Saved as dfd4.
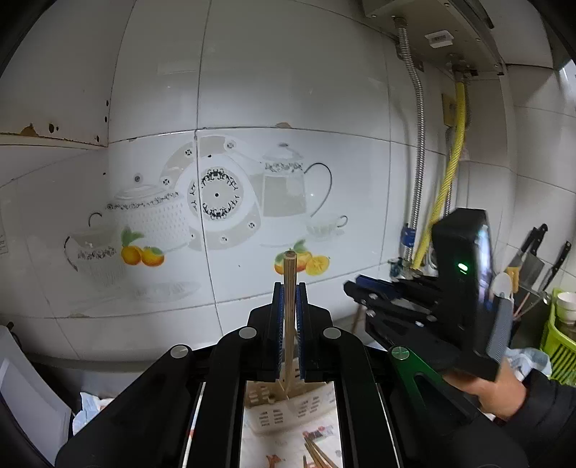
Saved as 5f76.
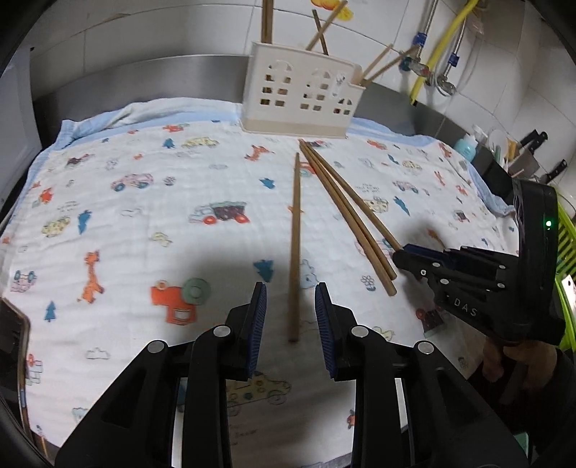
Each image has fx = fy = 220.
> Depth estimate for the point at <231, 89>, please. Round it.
around 33 cm
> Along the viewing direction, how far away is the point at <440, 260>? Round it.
around 17 cm
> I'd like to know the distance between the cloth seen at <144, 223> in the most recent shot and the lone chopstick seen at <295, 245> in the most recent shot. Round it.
around 14 cm
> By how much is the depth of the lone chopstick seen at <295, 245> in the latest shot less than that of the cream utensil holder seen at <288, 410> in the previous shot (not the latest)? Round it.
6 cm
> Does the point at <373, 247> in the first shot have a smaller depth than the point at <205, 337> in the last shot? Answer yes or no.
no
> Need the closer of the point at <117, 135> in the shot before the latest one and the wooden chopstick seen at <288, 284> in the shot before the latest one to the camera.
the wooden chopstick seen at <288, 284> in the shot before the latest one
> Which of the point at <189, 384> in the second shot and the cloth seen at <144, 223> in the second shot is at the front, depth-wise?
the point at <189, 384> in the second shot
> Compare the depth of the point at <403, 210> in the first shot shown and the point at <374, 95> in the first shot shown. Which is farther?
the point at <403, 210> in the first shot shown
